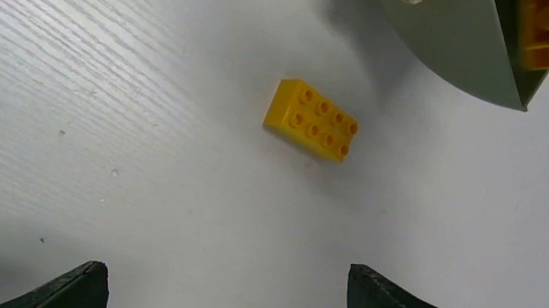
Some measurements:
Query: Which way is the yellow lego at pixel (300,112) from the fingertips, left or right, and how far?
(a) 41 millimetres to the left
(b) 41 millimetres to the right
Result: b
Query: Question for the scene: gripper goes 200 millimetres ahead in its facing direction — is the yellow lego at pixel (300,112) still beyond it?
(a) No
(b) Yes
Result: a
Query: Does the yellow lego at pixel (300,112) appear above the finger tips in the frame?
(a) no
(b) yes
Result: b
